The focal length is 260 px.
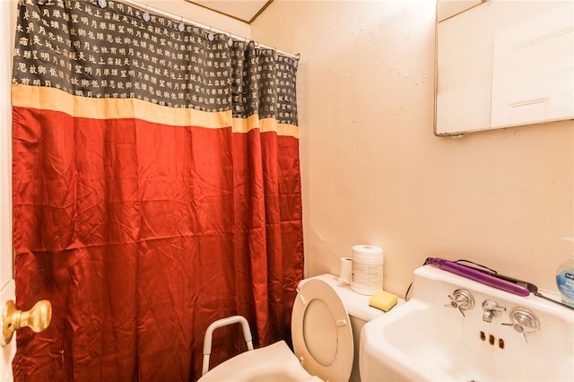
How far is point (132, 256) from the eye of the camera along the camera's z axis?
1054 mm

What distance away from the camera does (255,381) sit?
1057 mm

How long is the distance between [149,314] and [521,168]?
4.65 ft

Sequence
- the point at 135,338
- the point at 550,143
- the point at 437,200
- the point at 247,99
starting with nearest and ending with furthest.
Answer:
1. the point at 550,143
2. the point at 437,200
3. the point at 135,338
4. the point at 247,99

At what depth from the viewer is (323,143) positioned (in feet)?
4.43

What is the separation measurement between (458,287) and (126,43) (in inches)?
57.2

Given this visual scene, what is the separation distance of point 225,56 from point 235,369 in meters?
1.40

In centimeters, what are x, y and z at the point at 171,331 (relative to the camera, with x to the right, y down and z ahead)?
(-51, 62, 115)

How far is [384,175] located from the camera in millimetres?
1073

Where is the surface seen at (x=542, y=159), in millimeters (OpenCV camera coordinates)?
(679, -85, 693)

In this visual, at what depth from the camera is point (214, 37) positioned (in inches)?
49.0

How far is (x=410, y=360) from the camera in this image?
52cm

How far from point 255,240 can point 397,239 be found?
25.6 inches

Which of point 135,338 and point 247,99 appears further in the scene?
point 247,99

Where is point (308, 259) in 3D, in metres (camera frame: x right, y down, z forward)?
(0.12, 0.39, 1.47)

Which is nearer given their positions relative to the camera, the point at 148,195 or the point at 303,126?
the point at 148,195

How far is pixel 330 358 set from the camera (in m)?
1.03

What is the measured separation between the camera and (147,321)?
1.10m

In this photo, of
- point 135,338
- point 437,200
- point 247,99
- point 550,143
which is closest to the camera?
point 550,143

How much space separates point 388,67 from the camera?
1045mm

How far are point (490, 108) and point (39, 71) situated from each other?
1.44m

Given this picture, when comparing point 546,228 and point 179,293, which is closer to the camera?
point 546,228

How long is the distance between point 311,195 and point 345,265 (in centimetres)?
44
